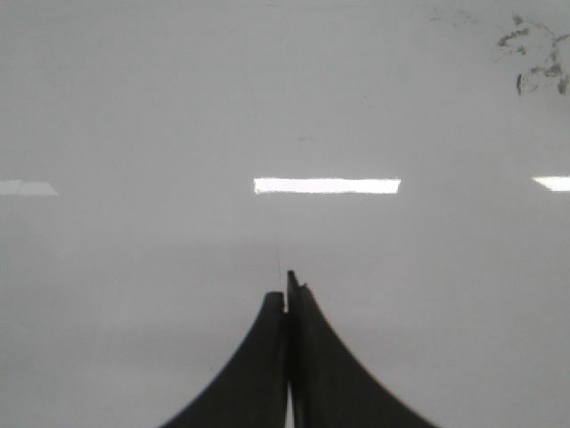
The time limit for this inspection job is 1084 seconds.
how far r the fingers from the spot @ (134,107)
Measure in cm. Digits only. 24.9
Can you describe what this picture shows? A dark, pointed gripper tip rises from the bottom edge in front of a plain pale grey surface with bright white strips across it and some dark smudges in the upper right corner.
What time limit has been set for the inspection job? The time limit is 1084 seconds.
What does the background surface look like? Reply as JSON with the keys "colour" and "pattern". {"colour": "pale grey", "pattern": "mostly plain"}
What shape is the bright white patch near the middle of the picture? A long, thin rectangle
